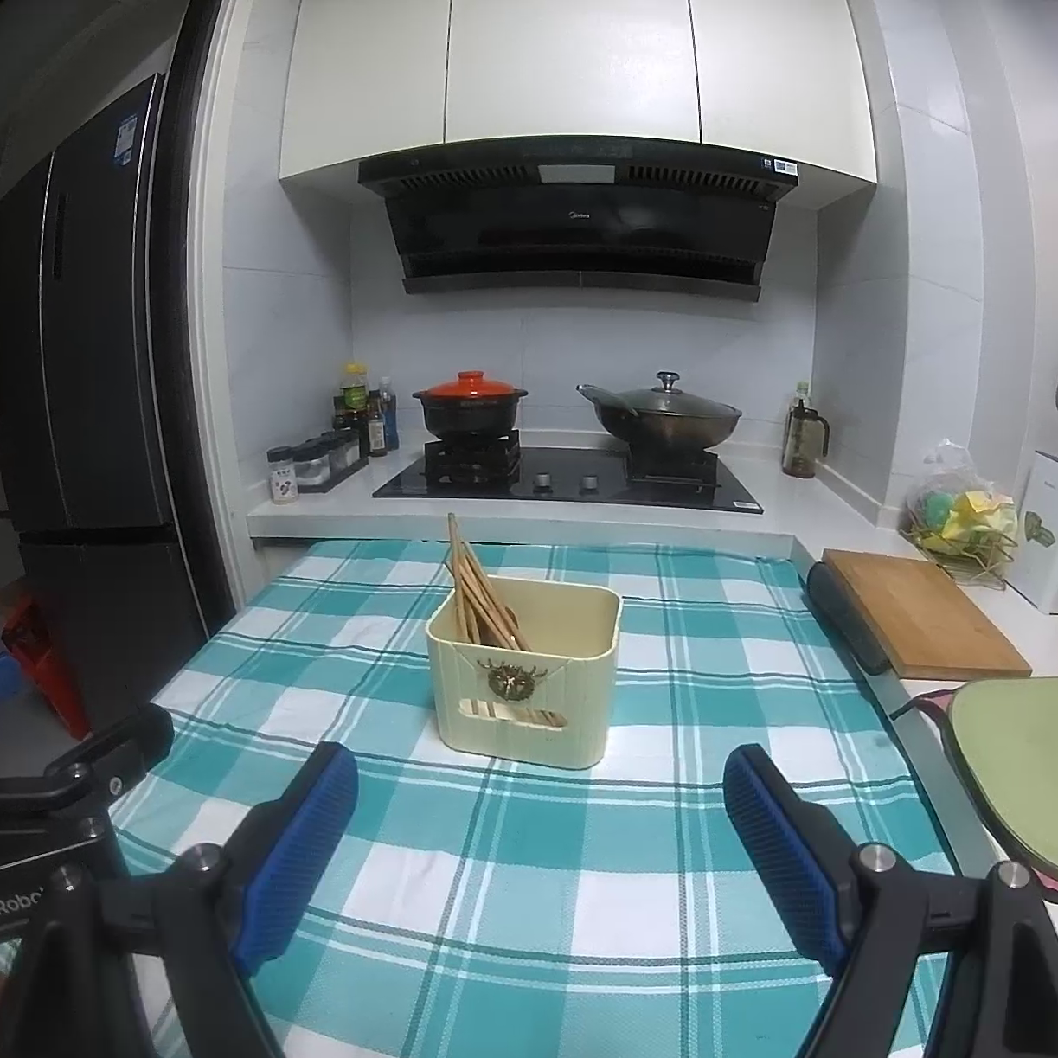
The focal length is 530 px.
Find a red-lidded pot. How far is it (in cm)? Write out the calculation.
Pixel: (471, 404)
Edge pixels: (422, 406), (517, 403)
Size in the image = √((517 - 422)² + (406 - 403)²) = 95 px
Actual size ≈ 20.0 cm
Distance = focal length · actual size / size in the image = 530 · 20.0 / 95 = 111.6 cm
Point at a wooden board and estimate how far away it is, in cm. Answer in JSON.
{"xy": [933, 634], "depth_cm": 50.3}
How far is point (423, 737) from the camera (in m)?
0.501
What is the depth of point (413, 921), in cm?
32.2
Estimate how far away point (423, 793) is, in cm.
43.6
